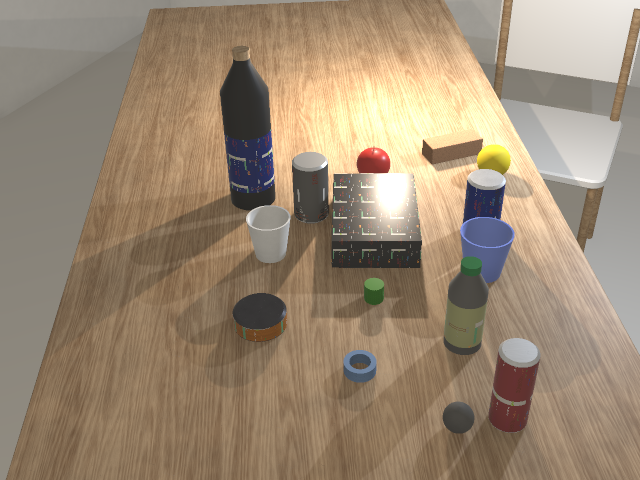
From where the camera stands, is pixel (x=401, y=233) or the ball @ (x=458, y=417) closer?
A: the ball @ (x=458, y=417)
B: pixel (x=401, y=233)
Answer:
A
Would the can @ (x=513, y=384) be farther from the viewpoint than the cup @ (x=487, y=236)?
A: No
B: Yes
Answer:
A
Report the depth value at pixel (x=279, y=191).
A: 1.0 m
B: 0.6 m
C: 0.4 m
D: 1.6 m
Answer:
D
If I drew a straight line from pixel (x=376, y=279) to the ball @ (x=458, y=417), how long would it be?
A: 2.8 m
B: 0.3 m
C: 0.7 m
D: 1.3 m
Answer:
B
Give me the direct distance from the cup @ (x=487, y=236) to the can @ (x=513, y=384). A rough figure will do.
Answer:
0.4 m
